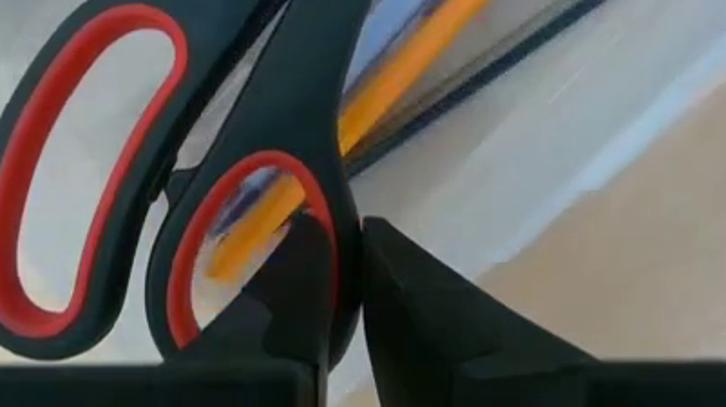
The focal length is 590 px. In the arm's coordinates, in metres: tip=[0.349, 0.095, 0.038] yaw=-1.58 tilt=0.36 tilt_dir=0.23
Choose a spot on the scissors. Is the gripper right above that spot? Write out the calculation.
Scissors: at (162, 176)
Going straight down, the gripper lands at: (347, 217)
Gap right in the picture ≈ -0.033 m
Gap up in the picture ≈ 0.014 m
Picture right, in the arm's axes = (cos(yaw), sin(yaw)) = (cos(-1.58), sin(-1.58)) = (-0.009, -1.000)
Picture up, in the arm's axes = (-sin(yaw), cos(yaw)) = (1.000, -0.009)
Move = gap right · picture right + gap up · picture up = -0.033 · (-0.009, -1.000) + 0.014 · (1.000, -0.009) = (0.014, 0.033) m
Goal = tip + move = (0.349, 0.095) + (0.014, 0.033) = (0.363, 0.128) m
Distance to move = √(0.014² + 0.033²) = 0.036 m
Lined up (within 0.02 m)? 0.036 ≥ 0.02, so no
